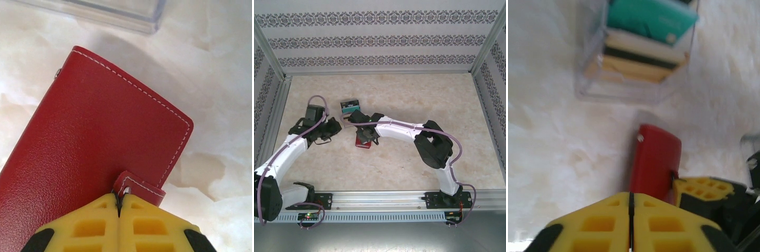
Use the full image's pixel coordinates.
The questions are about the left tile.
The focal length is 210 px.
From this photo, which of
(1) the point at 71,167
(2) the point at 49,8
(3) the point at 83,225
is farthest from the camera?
(2) the point at 49,8

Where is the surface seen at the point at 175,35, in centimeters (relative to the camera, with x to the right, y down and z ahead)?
(2.9, -5.4, 12.4)

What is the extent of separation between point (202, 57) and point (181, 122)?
4.6 centimetres

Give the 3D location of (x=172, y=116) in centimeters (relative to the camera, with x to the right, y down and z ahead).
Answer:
(2.4, -0.5, 10.8)

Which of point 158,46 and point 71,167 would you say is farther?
point 158,46

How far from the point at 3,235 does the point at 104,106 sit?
0.245 ft

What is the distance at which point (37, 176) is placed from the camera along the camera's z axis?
0.305 ft

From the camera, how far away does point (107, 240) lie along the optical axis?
0.058 metres

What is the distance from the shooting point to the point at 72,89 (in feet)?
0.317

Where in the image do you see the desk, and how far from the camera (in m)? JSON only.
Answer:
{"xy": [229, 94], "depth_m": 0.129}

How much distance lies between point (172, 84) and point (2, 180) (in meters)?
0.105

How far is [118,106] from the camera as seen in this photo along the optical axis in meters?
0.100

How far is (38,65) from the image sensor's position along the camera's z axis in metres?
0.121

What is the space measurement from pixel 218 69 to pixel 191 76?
1.7 cm

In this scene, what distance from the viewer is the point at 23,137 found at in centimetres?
9.6

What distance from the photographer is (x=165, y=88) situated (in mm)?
126

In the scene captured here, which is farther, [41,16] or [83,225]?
[41,16]

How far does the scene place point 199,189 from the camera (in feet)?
0.436
